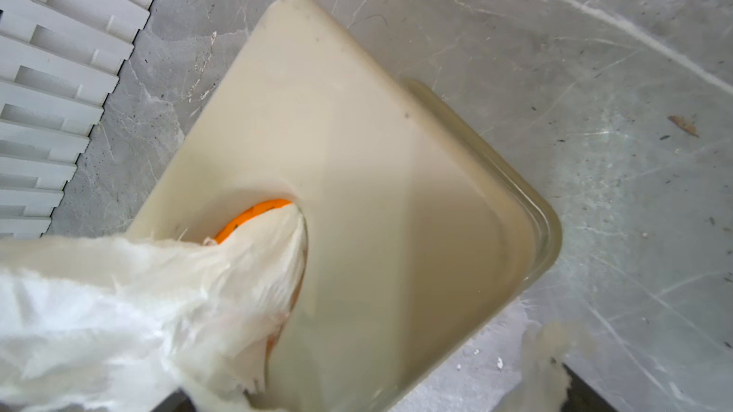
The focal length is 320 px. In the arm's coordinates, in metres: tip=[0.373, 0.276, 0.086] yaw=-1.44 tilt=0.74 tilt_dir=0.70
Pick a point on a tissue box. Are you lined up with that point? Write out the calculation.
Tissue box: at (384, 177)
Going straight down, the gripper lands at: (449, 315)
Error right in the picture ≈ 0.010 m (measured in the arm's xy plane; from this camera angle, the point appears left of the landing spot)
Error up in the picture ≈ 0.051 m
Picture right, in the arm's axes = (cos(yaw), sin(yaw)) = (cos(-1.44), sin(-1.44)) = (0.130, -0.991)
Picture up, in the arm's axes = (-sin(yaw), cos(yaw)) = (0.991, 0.130)
Move = error right * picture right + error up * picture up = 0.010 * (0.130, -0.991) + 0.051 * (0.991, 0.130) = (0.052, -0.003) m
Target = tip + move = (0.373, 0.276) + (0.052, -0.003) = (0.425, 0.273) m
Distance to move = sqrt(0.052^2 + (-0.003)^2) = 0.052 m
Lined up (within 0.02 m)? 0.052 >= 0.02, so no
